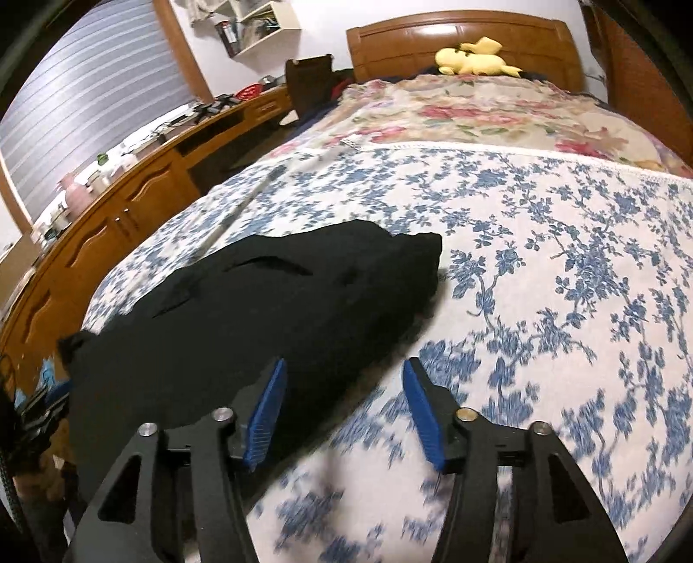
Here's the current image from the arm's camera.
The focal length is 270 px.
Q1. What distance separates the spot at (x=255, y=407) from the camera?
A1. I'd estimate 8.5 cm.

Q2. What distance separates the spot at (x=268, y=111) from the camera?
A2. I'd estimate 134.1 cm.

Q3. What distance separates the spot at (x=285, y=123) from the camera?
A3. I'd estimate 137.6 cm.

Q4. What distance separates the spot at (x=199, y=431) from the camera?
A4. I'd estimate 6.8 cm.

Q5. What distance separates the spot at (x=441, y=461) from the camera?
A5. I'd estimate 6.6 cm.

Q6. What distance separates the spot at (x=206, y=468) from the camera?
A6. I'd estimate 5.4 cm.

